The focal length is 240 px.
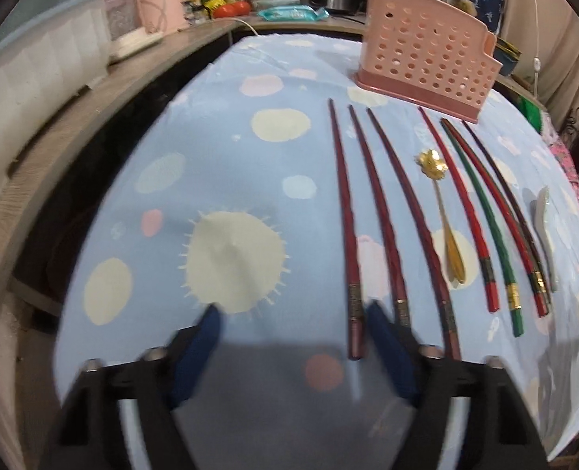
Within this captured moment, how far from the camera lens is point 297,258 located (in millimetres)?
137

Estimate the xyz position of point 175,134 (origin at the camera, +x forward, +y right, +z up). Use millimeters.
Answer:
(202, -111, 98)

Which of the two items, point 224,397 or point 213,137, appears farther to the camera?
point 213,137

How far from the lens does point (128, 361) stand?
0.103 m

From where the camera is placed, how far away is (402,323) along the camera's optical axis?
116mm

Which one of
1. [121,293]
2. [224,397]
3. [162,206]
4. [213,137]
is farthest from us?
[213,137]

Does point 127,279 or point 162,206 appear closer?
point 127,279

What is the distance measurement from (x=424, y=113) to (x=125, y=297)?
13.13 inches

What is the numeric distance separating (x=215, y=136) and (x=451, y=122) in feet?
0.884

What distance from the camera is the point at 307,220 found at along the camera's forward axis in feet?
0.492

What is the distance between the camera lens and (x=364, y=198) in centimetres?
16.1

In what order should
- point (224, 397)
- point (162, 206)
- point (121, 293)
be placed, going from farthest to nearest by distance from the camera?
point (162, 206), point (121, 293), point (224, 397)

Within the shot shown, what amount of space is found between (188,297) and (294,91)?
23.2 cm

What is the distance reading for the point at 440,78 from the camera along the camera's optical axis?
20.4 centimetres

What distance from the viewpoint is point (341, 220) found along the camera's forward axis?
0.150m

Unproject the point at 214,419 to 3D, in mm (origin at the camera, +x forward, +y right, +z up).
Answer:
(91, -38, -92)

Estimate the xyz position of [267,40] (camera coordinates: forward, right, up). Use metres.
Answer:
(0.375, -0.046, 0.398)

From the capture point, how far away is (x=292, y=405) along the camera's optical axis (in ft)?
0.315

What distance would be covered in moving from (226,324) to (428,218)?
149 millimetres

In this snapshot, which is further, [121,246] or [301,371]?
[121,246]

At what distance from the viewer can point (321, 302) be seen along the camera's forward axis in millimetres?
124

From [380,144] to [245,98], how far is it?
0.150m

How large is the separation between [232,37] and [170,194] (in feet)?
1.803
